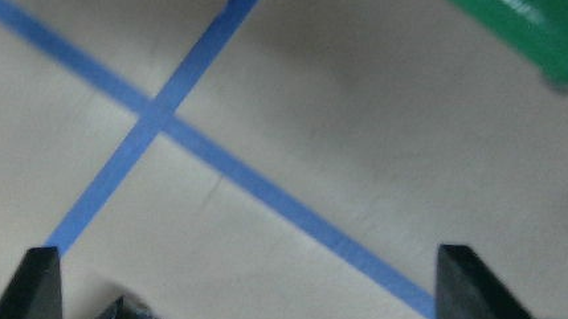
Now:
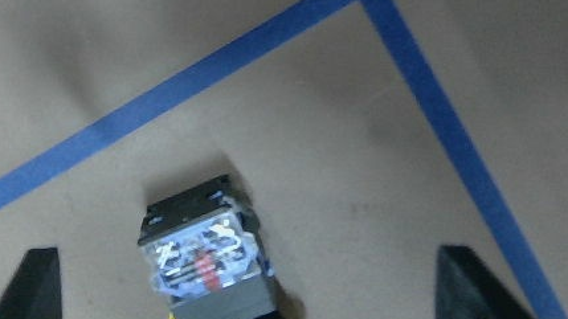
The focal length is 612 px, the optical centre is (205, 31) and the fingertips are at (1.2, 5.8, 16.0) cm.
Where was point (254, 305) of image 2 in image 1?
out of view
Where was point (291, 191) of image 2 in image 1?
[177, 289]
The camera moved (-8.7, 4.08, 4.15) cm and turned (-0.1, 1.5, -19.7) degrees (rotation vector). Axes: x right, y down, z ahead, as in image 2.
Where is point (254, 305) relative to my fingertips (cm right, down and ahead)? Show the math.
Same point in image 1: out of view, so can't triangulate
Depth by eye: about 19.8 cm
Right of the camera = (x - centre x) * depth / focal length = (254 - 205) * 19.8 / 612 = 1.6 cm
Down from the camera = (y - centre y) * depth / focal length = (305 - 31) * 19.8 / 612 = 8.9 cm
From the fingertips = (right, down, depth) - fingertips = (1.6, 8.9, 19.8) - (1.2, 5.8, 16.0) = (0.4, 3.1, 3.8) cm
Is that point where the fingertips would close? no
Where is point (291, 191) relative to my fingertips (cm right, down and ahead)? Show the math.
Same point in image 1: (177, 289)
Lens distortion: small
Corrected for the turn = (177, 289) rotated by (0.1, -1.5, 19.7) degrees = (76, 261)
Shift in x = 76 - 291 = -215 px
Pixels from centre = 76 - 205 = -129 px
Depth = (focal length * move right - pixels from centre * move ahead) / shift = (612 * (-8.7) - (-129) * 4.15) / (-215) = (-5324.4 - (-535.35)) / (-215) = -4789.05 / (-215) = 22.3 cm
Right of the camera = (x - centre x) * depth / focal length = (291 - 205) * 22.3 / 612 = 3.1 cm
Down from the camera = (y - centre y) * depth / focal length = (191 - 31) * 22.3 / 612 = 5.8 cm
From the fingertips = (right, down, depth) - fingertips = (3.1, 5.8, 22.3) - (1.2, 5.8, 16.0) = (1.9, 0.0, 6.3) cm
Is that point where the fingertips would close? no
